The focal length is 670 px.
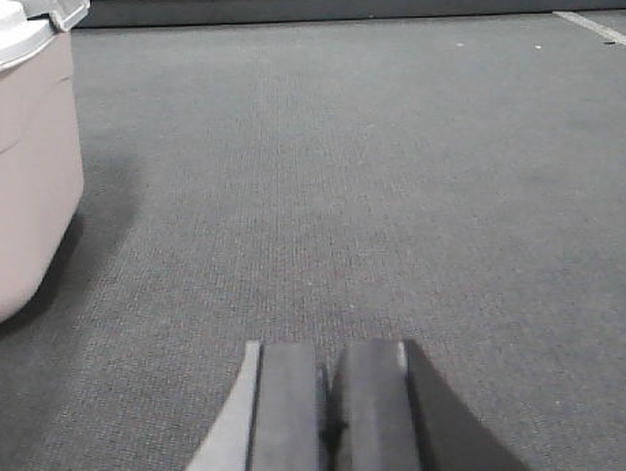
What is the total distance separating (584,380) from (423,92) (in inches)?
17.57

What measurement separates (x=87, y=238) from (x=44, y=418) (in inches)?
6.31

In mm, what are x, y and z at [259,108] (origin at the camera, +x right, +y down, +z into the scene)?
(-52, -126, 667)

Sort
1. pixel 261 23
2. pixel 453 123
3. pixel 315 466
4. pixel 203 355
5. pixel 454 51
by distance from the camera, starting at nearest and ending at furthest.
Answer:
pixel 315 466 → pixel 203 355 → pixel 453 123 → pixel 454 51 → pixel 261 23

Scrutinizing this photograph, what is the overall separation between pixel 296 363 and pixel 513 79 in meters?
0.678

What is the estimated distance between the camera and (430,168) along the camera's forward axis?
522 millimetres

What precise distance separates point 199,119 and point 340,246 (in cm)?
27.9

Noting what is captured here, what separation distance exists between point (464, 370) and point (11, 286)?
22.8cm

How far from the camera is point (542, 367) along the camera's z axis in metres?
0.317

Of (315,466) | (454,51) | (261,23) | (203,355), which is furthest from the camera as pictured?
(261,23)

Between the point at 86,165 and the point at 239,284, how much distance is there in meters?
0.235

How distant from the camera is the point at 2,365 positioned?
0.334 meters

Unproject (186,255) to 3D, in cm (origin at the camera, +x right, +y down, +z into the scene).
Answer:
(-7.7, 1.2, 41.9)

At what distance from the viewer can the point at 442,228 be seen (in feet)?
1.425

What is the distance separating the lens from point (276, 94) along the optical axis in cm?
70.1

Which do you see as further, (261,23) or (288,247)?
(261,23)

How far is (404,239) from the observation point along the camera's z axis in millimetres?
425

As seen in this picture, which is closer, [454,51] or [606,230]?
[606,230]

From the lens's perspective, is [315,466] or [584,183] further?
[584,183]

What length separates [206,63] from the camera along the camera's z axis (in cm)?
82.5

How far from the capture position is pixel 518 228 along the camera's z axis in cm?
43.0

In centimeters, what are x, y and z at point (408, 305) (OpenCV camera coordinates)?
(5.2, 3.7, 36.6)

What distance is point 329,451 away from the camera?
9.1 centimetres
